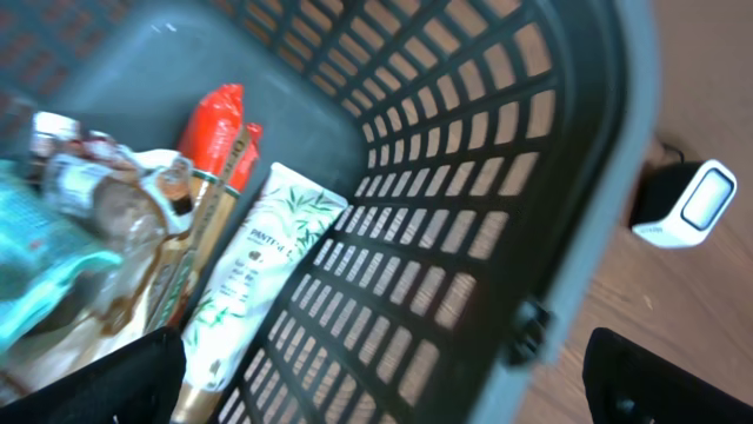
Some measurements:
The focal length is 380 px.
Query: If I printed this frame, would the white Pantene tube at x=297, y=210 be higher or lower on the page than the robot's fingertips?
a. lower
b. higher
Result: b
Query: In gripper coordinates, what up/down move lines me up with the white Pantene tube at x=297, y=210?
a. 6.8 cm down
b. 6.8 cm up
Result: a
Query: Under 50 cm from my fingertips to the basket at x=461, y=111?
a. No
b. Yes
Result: b
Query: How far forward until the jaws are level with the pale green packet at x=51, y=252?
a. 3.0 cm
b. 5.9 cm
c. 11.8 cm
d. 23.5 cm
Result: c
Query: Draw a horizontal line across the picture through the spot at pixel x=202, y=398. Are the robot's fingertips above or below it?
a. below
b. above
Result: b
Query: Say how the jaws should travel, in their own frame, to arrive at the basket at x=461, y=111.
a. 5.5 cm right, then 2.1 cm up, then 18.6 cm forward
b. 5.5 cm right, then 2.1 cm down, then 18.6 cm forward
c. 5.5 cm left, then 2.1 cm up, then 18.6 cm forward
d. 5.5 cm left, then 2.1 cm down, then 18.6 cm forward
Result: a
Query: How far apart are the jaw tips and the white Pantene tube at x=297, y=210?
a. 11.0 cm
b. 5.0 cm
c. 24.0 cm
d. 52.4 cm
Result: c
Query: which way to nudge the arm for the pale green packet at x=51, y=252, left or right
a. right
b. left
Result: b
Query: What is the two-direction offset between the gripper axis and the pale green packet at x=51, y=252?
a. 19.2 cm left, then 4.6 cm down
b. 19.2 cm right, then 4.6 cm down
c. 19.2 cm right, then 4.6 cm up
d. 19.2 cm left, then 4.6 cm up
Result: a
